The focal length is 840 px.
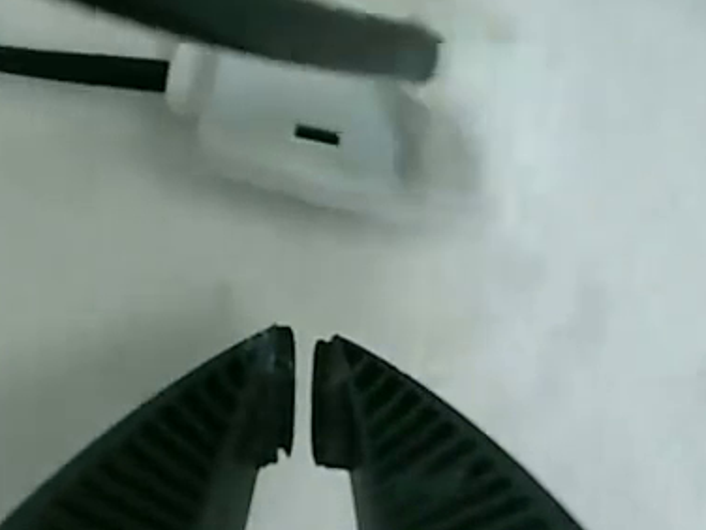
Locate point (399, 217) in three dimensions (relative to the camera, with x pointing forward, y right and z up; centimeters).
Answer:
(14.0, 0.8, 0.8)

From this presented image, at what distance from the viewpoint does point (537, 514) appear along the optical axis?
0.311 ft

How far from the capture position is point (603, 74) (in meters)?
0.14

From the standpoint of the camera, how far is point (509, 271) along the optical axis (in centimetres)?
14.0

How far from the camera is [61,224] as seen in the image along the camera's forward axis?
0.467ft

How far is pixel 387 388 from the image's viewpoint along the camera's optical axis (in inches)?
4.66

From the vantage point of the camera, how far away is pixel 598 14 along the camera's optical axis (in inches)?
5.46

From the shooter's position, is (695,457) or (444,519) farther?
(695,457)

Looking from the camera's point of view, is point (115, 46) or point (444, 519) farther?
point (115, 46)

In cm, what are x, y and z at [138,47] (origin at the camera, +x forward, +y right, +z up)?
(14.2, -3.6, 3.6)

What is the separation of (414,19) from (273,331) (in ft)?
0.18

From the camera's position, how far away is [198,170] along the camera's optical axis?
142 millimetres

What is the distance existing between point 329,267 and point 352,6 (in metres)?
0.04

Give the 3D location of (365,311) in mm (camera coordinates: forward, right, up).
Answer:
(141, 2, -8)

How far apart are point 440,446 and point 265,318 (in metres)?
0.04

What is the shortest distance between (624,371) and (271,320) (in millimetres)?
59

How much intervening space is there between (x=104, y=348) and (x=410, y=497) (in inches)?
2.61

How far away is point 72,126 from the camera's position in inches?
5.60

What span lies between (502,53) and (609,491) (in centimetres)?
7.4

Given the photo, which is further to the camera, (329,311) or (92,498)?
(329,311)

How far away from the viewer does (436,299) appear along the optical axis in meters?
0.14
